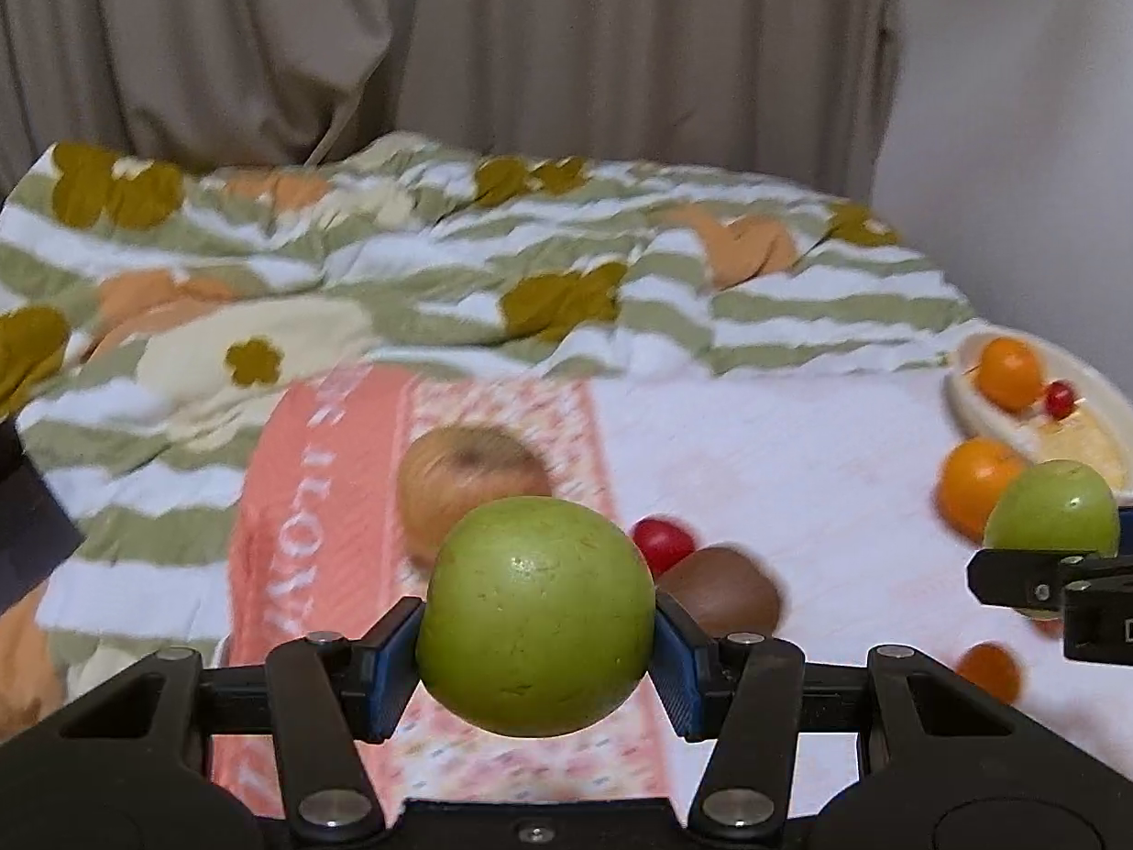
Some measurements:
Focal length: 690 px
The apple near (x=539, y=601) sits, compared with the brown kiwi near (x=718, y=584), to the left in the photo.
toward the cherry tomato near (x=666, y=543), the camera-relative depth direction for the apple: farther
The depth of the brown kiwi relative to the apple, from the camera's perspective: farther.
